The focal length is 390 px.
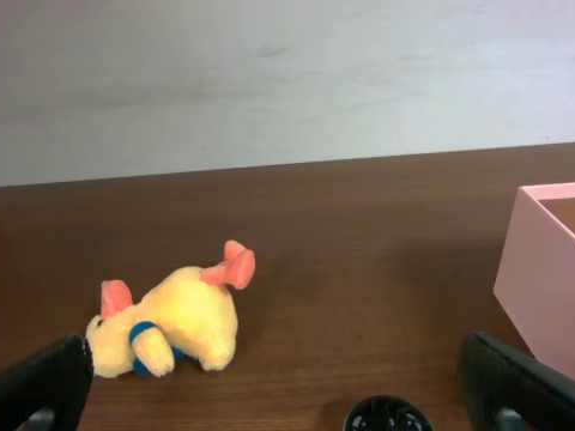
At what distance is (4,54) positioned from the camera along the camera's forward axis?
547mm

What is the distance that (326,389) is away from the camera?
272mm

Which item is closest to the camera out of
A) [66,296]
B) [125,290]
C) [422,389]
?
[422,389]

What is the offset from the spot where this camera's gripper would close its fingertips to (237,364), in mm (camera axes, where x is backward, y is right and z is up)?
(-202, -35, -81)

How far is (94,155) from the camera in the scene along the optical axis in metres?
0.620

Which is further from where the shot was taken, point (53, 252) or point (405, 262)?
point (53, 252)

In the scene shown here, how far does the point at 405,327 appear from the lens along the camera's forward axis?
1.033 feet

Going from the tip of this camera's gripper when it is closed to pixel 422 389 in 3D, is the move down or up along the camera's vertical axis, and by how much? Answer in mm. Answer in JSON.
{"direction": "down", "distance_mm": 85}

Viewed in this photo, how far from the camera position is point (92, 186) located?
618 mm

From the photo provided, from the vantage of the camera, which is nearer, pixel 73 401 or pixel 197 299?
pixel 73 401

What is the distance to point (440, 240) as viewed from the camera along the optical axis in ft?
1.362

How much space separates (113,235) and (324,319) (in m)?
0.298

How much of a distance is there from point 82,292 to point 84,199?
0.240m

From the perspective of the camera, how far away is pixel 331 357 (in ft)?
0.971

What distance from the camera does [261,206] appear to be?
0.512m

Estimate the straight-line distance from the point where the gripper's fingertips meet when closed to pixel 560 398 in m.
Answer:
0.057

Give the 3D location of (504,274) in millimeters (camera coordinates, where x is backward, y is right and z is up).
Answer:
(-320, 177, -48)

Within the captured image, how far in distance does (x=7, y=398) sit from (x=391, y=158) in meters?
0.591

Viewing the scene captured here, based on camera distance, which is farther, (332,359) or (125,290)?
(125,290)

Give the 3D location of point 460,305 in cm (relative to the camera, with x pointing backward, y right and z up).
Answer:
(-33.1, 14.6, -7.6)

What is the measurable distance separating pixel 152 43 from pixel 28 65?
0.630 feet

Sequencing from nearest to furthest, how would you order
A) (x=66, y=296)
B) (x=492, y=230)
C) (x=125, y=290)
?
(x=125, y=290)
(x=66, y=296)
(x=492, y=230)

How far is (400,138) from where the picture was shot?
0.600 meters

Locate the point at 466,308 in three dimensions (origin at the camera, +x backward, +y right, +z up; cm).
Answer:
(-32.8, 15.0, -7.8)

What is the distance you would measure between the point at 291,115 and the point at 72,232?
1.133 feet

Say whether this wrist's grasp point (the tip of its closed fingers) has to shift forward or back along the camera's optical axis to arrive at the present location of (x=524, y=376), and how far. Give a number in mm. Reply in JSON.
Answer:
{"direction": "back", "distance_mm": 23}

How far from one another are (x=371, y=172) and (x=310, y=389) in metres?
0.365
